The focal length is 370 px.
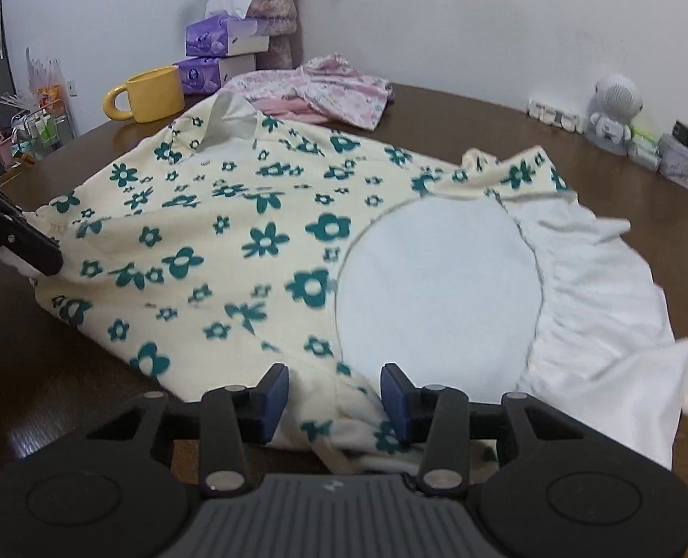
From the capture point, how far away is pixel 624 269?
0.23 metres

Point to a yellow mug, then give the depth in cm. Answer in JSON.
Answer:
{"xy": [148, 94], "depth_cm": 48.4}

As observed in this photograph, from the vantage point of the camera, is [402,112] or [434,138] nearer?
[434,138]

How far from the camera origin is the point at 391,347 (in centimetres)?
19.2

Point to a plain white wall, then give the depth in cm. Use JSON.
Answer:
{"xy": [435, 5], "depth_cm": 53.2}

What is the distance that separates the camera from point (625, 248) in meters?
0.25

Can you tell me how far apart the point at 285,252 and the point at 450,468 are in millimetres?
201

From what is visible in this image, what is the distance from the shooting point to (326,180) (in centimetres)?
31.6

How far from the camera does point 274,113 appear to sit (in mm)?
435

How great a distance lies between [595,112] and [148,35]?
1.20 m

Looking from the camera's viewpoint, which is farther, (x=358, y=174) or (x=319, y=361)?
(x=358, y=174)

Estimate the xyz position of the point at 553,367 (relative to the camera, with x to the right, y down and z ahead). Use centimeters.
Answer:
(10.8, 4.5, 16.6)

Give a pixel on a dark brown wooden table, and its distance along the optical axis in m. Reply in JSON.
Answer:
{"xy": [485, 119], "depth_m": 0.506}

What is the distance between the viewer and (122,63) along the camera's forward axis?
0.99 metres

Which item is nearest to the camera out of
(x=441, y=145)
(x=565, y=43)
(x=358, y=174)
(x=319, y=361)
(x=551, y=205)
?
(x=319, y=361)

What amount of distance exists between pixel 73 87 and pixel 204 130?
1.58 metres

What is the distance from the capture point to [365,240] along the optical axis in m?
0.26

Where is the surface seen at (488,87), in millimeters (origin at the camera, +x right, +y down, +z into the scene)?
(269, -353, 587)

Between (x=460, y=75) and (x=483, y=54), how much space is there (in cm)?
6.5

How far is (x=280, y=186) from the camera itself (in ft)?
1.01
